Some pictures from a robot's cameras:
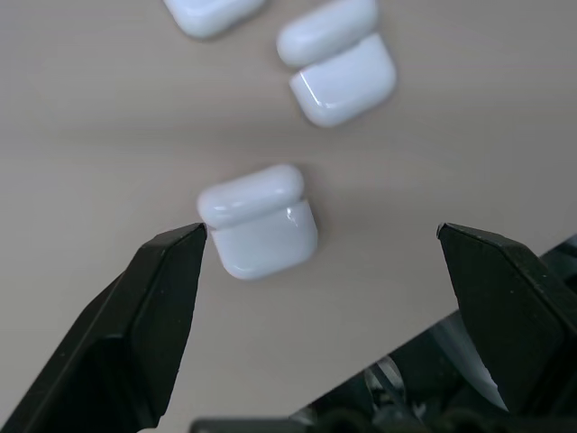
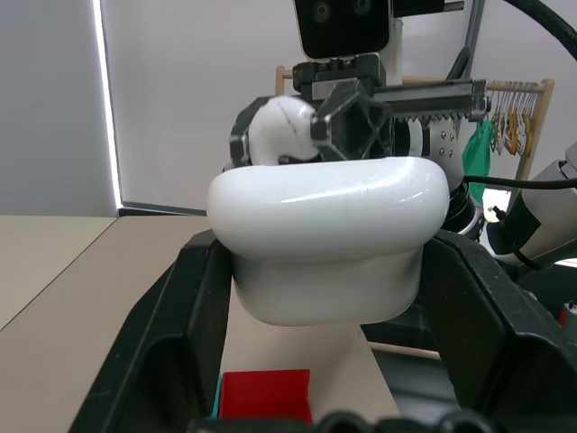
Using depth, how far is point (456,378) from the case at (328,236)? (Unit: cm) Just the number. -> 4.0
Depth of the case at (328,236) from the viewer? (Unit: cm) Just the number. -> 7.5
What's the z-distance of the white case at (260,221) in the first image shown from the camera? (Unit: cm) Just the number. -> 16.7
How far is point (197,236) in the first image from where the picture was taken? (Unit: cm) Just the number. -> 9.5
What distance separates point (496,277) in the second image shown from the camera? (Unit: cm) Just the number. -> 6.9
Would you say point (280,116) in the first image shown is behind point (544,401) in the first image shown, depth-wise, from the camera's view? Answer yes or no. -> Yes.
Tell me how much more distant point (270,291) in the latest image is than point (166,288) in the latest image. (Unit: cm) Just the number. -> 2.3
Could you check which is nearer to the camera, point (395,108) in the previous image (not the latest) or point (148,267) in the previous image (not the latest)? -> point (148,267) in the previous image (not the latest)
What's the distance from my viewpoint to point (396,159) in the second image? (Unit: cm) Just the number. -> 7.9
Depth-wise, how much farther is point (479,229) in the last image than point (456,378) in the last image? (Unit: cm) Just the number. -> 22.1
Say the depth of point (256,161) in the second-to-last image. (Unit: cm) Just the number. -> 16.7
